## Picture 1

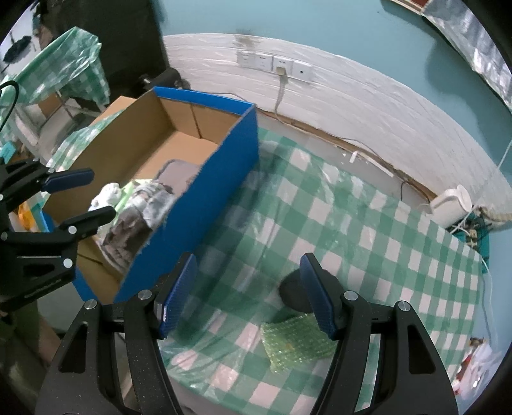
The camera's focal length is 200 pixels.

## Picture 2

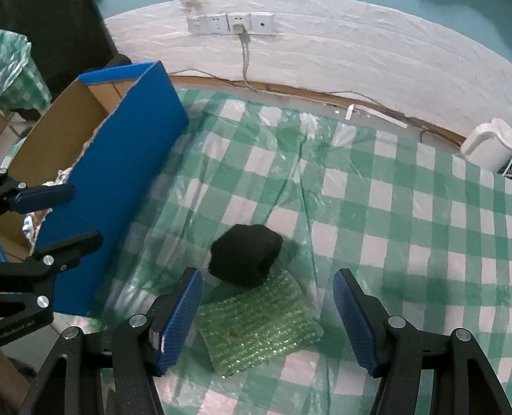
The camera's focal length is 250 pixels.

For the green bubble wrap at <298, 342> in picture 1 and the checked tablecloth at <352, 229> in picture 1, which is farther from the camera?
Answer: The checked tablecloth lies farther out.
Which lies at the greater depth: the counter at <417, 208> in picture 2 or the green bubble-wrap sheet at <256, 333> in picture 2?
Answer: The counter lies farther out.
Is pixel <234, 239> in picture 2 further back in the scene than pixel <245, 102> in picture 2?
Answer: No.
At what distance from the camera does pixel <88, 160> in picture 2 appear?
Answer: Roughly 194 mm from the viewpoint.
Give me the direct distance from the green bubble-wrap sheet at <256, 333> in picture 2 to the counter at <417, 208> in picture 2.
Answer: Close to 230 mm.
